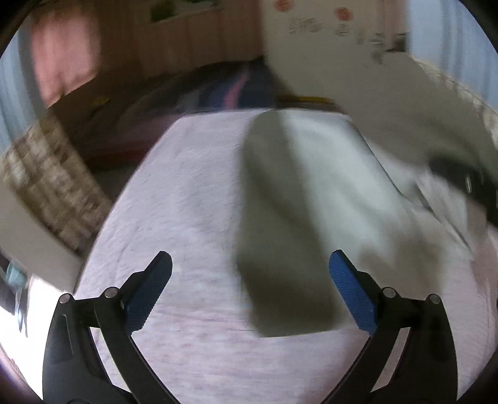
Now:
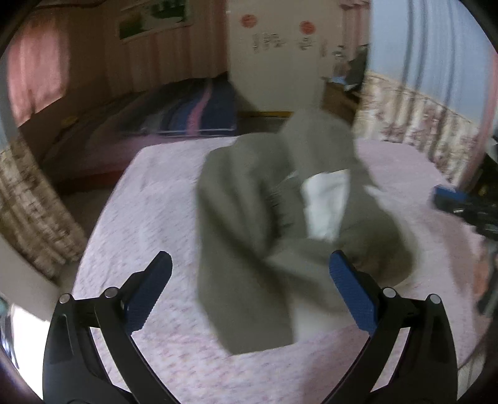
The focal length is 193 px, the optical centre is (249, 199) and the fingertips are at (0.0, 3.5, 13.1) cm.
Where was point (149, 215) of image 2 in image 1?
[182, 179]
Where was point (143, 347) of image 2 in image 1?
[158, 322]
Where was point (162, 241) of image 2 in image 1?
[194, 205]
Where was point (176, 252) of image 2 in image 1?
[209, 218]
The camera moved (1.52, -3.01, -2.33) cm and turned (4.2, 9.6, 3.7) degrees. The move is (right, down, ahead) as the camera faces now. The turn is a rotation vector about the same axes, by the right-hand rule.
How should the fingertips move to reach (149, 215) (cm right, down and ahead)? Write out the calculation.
Same point in image 1: (182, 179)
Lens distortion: too large to triangulate
Depth by eye ≈ 30.4 cm
Right of the camera ≈ -17.5 cm
Down from the camera ≈ 2.8 cm
From the fingertips = (right, down, depth) − fingertips = (-17.5, 2.8, 30.4) − (0.0, 3.5, 13.1) = (-17.5, -0.7, 17.3) cm
Would the fingertips close on that exact spot? no
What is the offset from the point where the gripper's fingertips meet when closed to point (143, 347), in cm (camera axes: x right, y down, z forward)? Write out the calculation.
Same point in image 1: (158, 322)
Lens distortion: too large to triangulate
Depth by eye ≈ 15.2 cm
Right of the camera ≈ -12.7 cm
Down from the camera ≈ 17.7 cm
From the fingertips = (right, down, depth) − fingertips = (-12.7, 17.7, 15.2) − (0.0, 3.5, 13.1) = (-12.7, 14.2, 2.1) cm
Would the fingertips close on that exact spot? no
